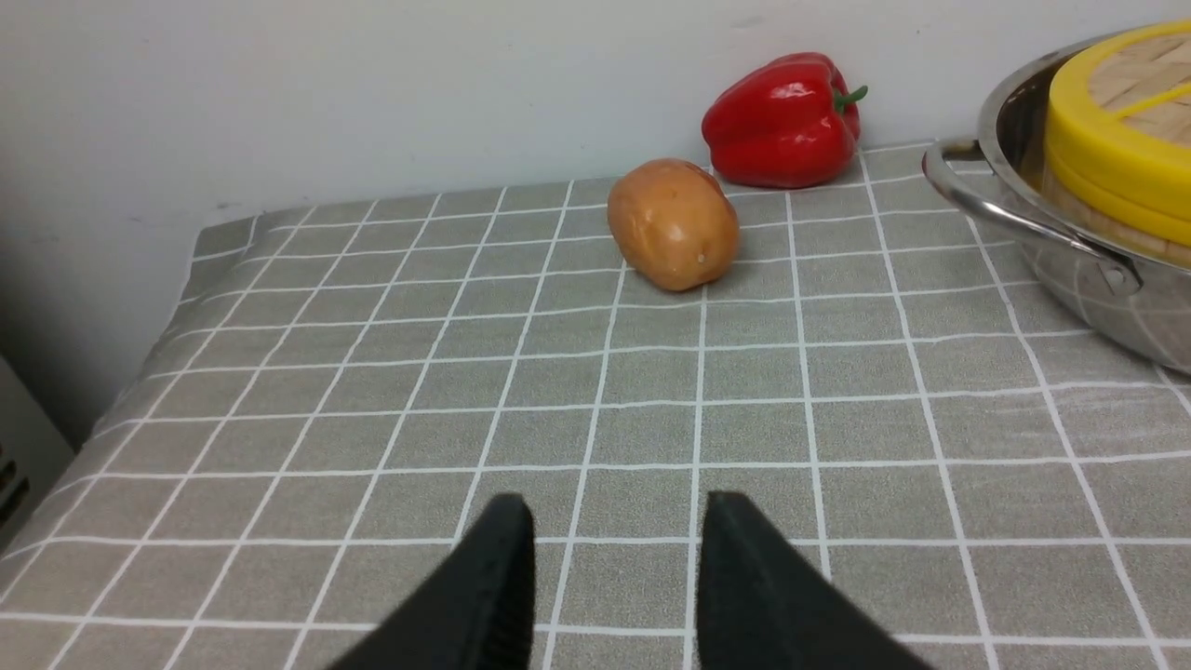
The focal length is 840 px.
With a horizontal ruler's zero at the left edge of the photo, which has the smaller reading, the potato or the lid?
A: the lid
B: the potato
B

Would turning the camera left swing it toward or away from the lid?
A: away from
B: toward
A

